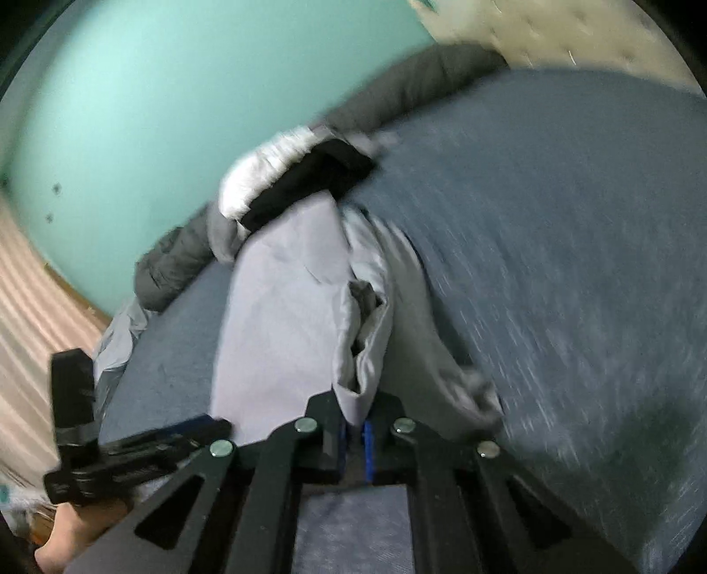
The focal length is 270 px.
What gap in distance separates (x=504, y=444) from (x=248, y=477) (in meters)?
0.125

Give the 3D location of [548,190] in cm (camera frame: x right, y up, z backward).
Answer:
(20.1, 11.7, -21.1)

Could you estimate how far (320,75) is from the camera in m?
0.829

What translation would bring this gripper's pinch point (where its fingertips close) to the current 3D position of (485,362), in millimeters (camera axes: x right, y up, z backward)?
(82, -1, -27)

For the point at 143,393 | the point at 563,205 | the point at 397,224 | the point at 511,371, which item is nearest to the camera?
the point at 511,371

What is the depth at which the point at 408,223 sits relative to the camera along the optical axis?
0.330 metres

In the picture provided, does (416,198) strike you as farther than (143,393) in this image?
No

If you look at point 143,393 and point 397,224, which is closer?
point 397,224

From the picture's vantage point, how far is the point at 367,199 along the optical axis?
0.460 m

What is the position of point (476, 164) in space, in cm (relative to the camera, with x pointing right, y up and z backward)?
(17.6, 20.1, -32.8)

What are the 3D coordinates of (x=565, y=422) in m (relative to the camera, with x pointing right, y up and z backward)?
(0.109, -0.062, -0.099)

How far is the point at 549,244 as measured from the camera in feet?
0.581

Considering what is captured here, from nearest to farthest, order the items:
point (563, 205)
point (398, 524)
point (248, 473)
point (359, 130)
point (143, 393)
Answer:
point (248, 473)
point (398, 524)
point (563, 205)
point (143, 393)
point (359, 130)

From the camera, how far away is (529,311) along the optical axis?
0.516ft

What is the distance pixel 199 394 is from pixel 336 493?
0.962 ft

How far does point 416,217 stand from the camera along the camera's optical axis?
33.0 cm

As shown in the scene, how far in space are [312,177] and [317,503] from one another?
0.539 meters

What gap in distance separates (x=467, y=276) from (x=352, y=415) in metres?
0.177

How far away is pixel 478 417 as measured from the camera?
127 millimetres

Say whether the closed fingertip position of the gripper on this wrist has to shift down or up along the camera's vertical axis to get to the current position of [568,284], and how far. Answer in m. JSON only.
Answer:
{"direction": "up", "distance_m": 0.050}

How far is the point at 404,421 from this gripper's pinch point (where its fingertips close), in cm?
5.1

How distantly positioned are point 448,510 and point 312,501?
0.151 meters

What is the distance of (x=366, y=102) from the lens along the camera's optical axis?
667 millimetres

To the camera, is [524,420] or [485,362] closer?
[524,420]

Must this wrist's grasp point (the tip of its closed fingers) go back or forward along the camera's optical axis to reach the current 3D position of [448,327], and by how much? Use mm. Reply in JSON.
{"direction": "forward", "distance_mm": 67}

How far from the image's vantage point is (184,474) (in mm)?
52

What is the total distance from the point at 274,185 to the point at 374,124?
0.414 m
